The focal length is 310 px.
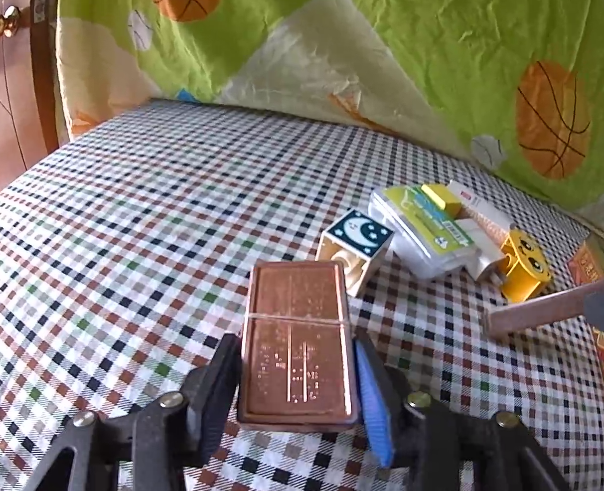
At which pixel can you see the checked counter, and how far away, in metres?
(104,243), 0.173 metres

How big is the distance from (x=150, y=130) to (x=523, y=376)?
1.383 ft

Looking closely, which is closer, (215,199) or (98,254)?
(98,254)

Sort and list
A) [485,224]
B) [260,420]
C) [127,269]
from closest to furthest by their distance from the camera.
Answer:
[260,420]
[127,269]
[485,224]

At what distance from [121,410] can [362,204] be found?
8.88 inches

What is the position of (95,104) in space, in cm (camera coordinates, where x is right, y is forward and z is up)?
(-33.9, 38.4, 24.2)

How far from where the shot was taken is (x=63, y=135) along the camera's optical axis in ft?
1.35

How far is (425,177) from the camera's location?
323 mm

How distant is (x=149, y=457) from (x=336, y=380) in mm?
67

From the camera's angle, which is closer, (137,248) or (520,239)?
(137,248)

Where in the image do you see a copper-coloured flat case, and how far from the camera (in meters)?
(297, 348), 0.106 meters

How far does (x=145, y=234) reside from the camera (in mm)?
185

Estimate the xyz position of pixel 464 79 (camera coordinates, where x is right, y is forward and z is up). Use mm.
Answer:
(193, 288, 202)

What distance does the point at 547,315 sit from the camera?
13.3 centimetres

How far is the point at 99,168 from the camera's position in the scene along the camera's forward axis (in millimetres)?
239

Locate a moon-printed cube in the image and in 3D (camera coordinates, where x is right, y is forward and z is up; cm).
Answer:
(357, 243), at (3.0, 16.4, 0.1)

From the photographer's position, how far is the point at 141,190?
22.0 cm

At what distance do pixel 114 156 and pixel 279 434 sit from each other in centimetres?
29.1

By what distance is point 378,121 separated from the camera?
375 millimetres

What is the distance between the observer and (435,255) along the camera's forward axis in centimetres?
17.9
